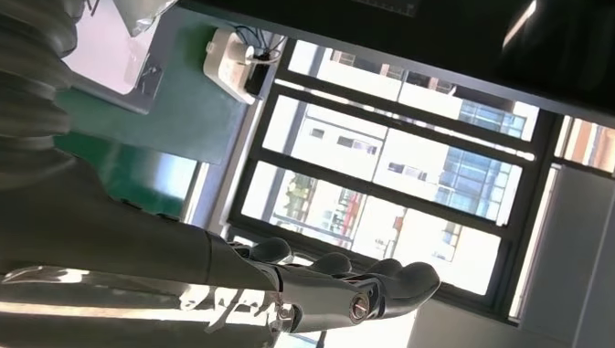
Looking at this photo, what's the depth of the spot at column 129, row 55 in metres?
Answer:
About 0.49 m
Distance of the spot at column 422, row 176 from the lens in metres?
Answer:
About 3.16 m
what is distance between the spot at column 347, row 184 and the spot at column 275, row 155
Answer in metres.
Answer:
About 0.68 m
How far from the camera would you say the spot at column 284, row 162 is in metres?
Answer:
About 3.43 m
